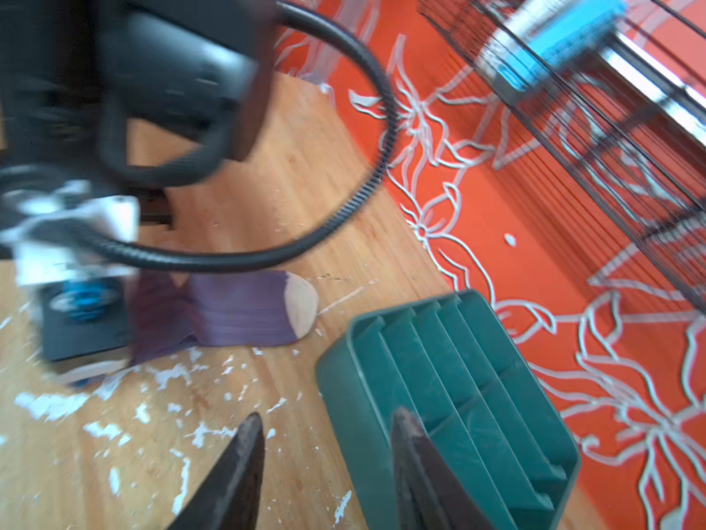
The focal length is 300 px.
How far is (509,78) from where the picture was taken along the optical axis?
407mm

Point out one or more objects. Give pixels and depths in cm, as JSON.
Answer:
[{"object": "dark green divided tray", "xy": [443, 390], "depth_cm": 34.6}]

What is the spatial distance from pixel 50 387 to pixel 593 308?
2.211ft

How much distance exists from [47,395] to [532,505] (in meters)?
0.46

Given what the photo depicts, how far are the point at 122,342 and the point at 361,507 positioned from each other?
0.27 m

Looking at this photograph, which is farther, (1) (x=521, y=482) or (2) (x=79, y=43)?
(1) (x=521, y=482)

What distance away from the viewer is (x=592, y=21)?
383 millimetres

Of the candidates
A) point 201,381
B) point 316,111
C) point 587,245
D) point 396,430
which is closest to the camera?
point 396,430

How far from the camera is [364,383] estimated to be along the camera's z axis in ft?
0.87

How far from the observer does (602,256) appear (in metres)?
0.49

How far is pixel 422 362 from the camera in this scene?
1.186 ft

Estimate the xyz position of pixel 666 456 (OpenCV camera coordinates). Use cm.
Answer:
(45.1, 26.0, 47.9)

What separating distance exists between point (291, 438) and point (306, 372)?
6.4 cm

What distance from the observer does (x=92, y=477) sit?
0.616 feet

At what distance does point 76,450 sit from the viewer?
7.45 inches

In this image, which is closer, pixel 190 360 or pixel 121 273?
pixel 121 273

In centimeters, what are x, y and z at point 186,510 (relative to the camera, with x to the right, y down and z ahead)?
(-3.4, 4.7, 5.9)

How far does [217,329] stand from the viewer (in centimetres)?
28.3
